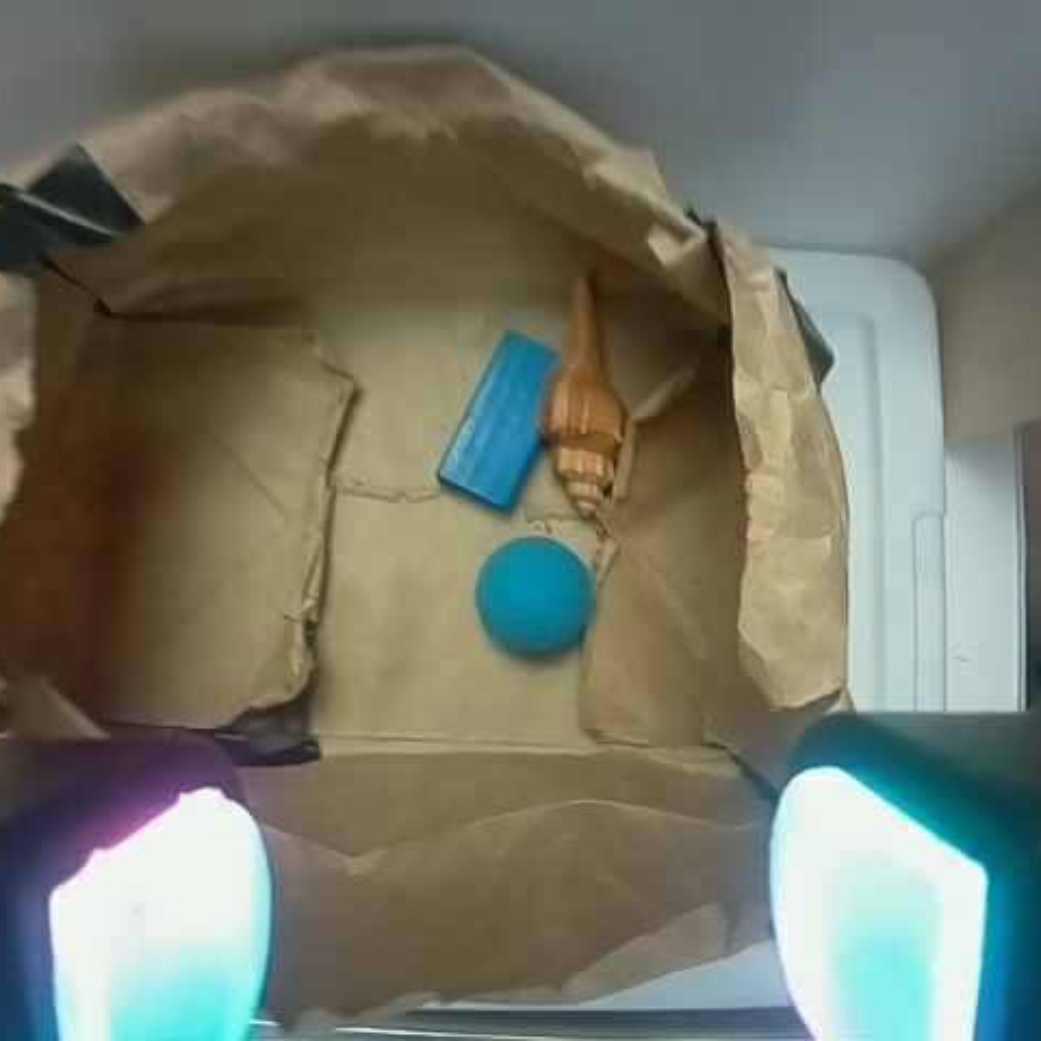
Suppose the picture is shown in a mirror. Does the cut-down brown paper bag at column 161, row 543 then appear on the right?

yes

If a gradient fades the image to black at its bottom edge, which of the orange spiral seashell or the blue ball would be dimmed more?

the blue ball

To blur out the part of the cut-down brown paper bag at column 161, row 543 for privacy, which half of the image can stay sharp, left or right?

right

